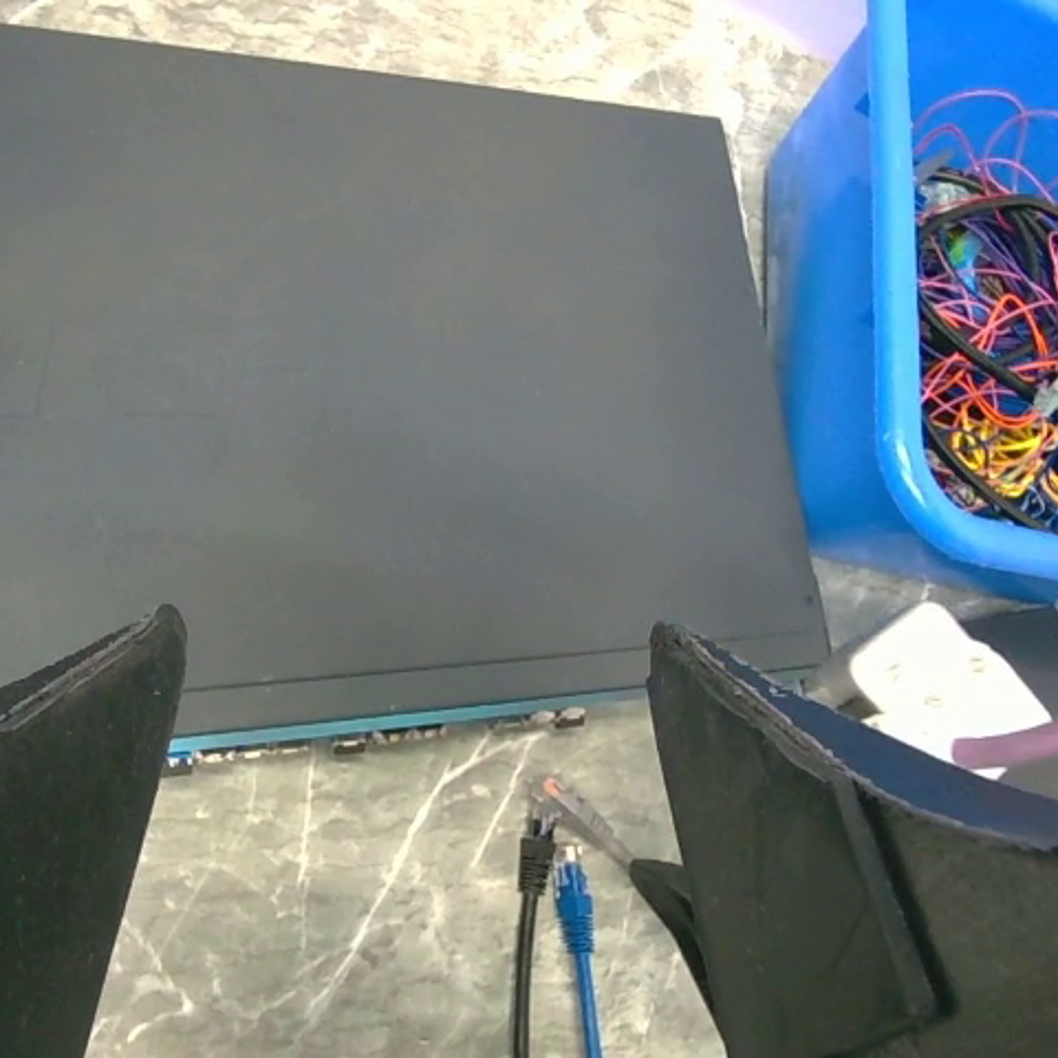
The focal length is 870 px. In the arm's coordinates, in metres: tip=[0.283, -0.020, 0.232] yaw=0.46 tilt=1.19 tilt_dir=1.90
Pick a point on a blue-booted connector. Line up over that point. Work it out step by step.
Blue-booted connector: pixel (571, 887)
Going straight down, the gripper lands at: (275, 715)
Offset right in the picture ≈ 0.133 m
Offset up in the picture ≈ -0.063 m
Picture right, in the arm's axes = (cos(yaw), sin(yaw)) = (cos(0.46), sin(0.46)) = (0.896, 0.444)
Picture up, in the arm's axes = (-sin(yaw), cos(yaw)) = (-0.444, 0.896)
Move = offset right · picture right + offset up · picture up = 0.133 · (0.896, 0.444) + (-0.063) · (-0.444, 0.896) = (0.147, 0.003) m
New position = tip + move = (0.283, -0.020) + (0.147, 0.003) = (0.430, -0.017) m
Distance to move = √(0.147² + 0.003²) = 0.147 m
Lined up already (within 0.02 m)? 0.147 ≥ 0.02, so no
